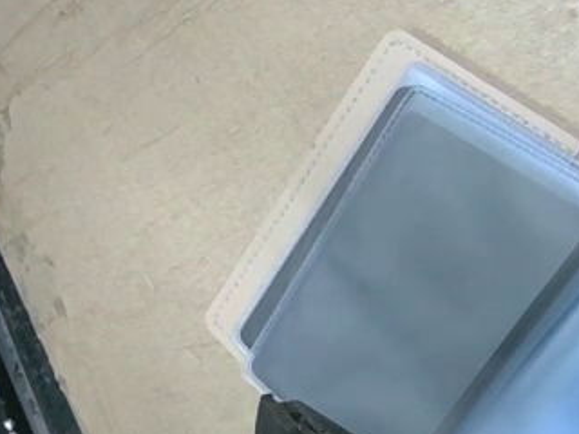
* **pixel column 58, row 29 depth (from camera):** 0.303 metres
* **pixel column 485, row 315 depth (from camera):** 0.201 metres
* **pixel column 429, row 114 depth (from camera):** 0.213 metres
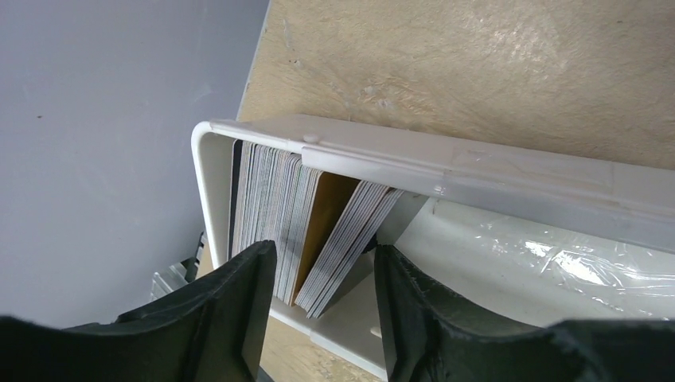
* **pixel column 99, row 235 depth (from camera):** 0.276 metres
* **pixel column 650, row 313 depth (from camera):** 0.134 metres
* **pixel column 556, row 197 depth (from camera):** 0.087 metres
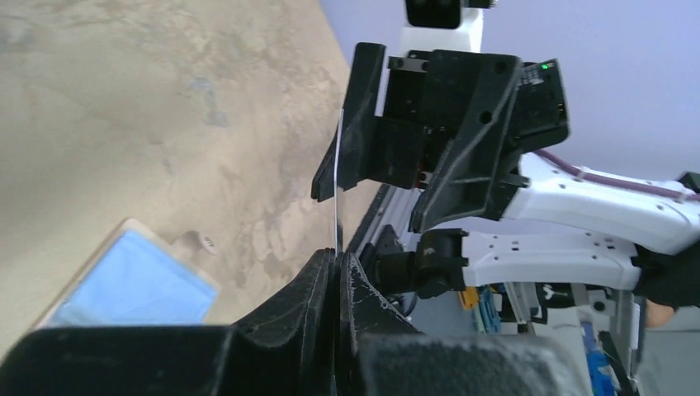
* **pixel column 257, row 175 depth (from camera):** 0.407 metres
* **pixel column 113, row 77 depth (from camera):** 0.290 metres
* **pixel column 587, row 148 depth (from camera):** 0.634 metres
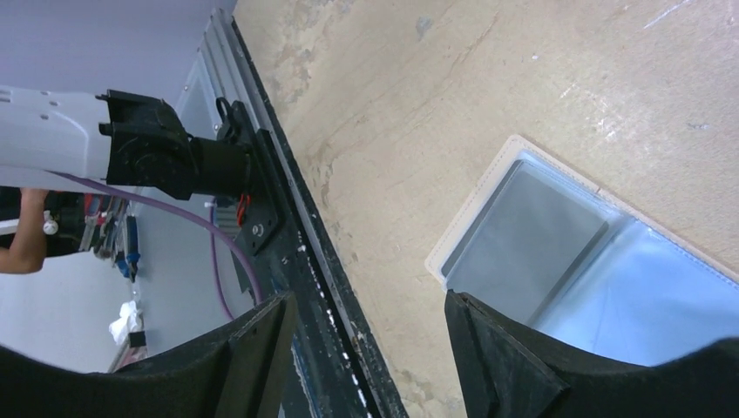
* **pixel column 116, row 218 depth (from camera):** 1.051 metres
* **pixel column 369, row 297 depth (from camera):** 0.304 metres
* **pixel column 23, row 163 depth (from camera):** 0.299 metres
